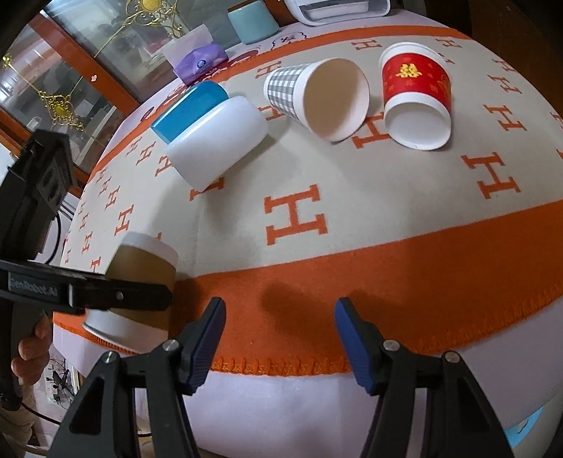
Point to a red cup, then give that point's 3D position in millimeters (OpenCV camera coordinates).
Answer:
[418, 93], at (89, -90, 106)

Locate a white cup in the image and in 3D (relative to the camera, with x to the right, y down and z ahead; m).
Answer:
[217, 145], at (-0.056, -0.073, 0.179)

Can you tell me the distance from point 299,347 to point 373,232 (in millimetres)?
88

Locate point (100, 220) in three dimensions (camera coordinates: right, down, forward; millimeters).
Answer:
(-350, -24, 328)

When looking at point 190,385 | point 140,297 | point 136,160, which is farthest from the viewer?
point 136,160

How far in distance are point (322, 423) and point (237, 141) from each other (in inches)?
8.82

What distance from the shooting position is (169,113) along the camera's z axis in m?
0.234

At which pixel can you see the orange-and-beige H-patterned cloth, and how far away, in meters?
(352, 195), 0.155 meters

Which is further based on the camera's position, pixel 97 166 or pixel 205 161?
pixel 97 166

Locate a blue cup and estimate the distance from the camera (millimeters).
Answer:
(188, 108), 239 millimeters

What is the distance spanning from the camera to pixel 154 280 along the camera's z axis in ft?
0.446

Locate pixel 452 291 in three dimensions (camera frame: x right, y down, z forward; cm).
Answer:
(10.3, 3.5, 10.1)

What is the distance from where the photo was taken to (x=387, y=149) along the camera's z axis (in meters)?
0.160

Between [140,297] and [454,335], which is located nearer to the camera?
[454,335]

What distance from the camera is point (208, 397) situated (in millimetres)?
127

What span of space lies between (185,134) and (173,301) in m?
0.153

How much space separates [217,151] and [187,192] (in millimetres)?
74

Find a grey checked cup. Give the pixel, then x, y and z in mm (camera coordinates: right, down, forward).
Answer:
(315, 97), at (26, -101, 149)

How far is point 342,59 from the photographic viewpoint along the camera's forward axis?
0.418ft

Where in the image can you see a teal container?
(251,22)

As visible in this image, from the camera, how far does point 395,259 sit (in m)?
0.125

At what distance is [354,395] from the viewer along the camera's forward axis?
0.098 m

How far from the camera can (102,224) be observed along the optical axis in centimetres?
31.5
